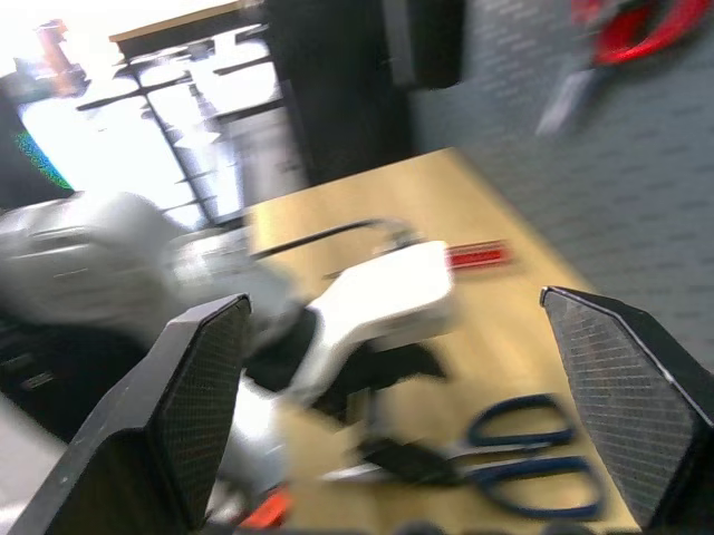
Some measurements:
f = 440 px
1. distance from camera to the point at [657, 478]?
7 cm
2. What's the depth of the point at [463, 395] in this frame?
33 cm
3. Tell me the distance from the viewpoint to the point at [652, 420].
7 cm
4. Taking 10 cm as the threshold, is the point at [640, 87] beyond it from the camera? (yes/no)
yes
